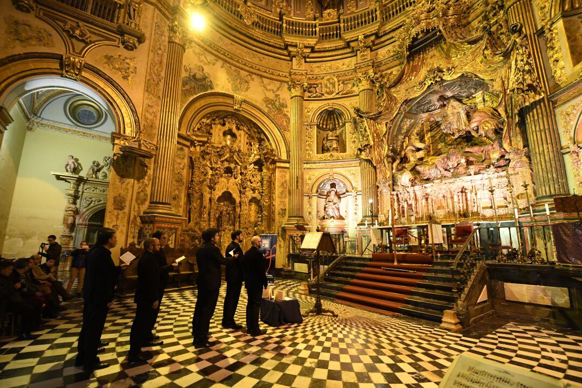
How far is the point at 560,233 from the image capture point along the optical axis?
16.8 feet

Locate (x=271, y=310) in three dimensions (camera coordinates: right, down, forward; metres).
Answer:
(-0.37, 2.18, 4.76)

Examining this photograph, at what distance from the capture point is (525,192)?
7590 mm

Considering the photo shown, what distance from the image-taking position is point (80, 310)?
5.44 meters

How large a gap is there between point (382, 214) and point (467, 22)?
26.4 feet

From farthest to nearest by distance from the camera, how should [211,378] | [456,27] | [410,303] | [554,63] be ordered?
[456,27] > [554,63] > [410,303] > [211,378]

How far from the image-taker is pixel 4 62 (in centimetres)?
657

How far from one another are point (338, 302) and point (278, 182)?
7330 mm

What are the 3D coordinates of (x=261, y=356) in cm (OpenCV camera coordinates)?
(-39, 218, 340)

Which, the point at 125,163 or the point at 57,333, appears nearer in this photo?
the point at 57,333

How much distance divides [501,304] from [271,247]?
23.1 ft

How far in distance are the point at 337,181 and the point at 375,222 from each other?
2.92 metres

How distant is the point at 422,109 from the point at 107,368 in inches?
496

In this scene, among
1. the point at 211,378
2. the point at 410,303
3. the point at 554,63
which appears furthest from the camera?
the point at 554,63

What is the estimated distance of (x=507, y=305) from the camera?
5.52 meters

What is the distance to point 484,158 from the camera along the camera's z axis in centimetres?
921

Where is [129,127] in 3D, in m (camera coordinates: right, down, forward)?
(-5.33, -2.17, 8.34)

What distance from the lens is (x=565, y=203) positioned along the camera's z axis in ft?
17.8

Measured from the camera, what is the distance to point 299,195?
1259 centimetres

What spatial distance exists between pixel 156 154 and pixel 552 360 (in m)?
10.7

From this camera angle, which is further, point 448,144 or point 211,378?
point 448,144

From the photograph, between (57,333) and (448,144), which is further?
(448,144)

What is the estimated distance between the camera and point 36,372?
2854mm
